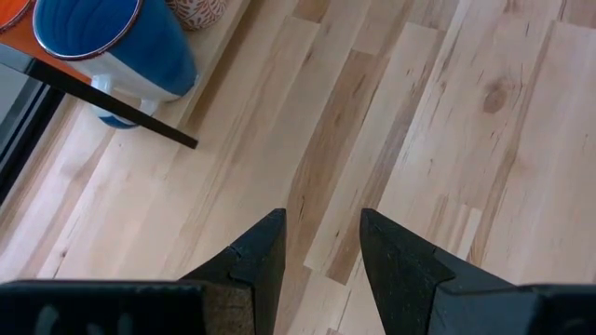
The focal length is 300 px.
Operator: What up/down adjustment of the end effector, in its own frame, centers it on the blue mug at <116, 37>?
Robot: up 7.0 centimetres
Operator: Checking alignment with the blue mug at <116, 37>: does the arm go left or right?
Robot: left
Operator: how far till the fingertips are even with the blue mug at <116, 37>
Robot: 11.7 centimetres
